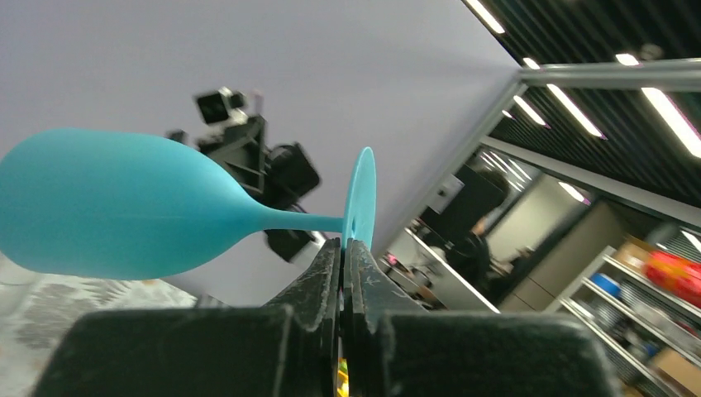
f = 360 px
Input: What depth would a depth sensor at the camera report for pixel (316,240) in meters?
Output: 0.543 meters
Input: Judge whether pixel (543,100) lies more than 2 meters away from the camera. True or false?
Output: True
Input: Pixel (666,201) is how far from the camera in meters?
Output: 3.649 meters
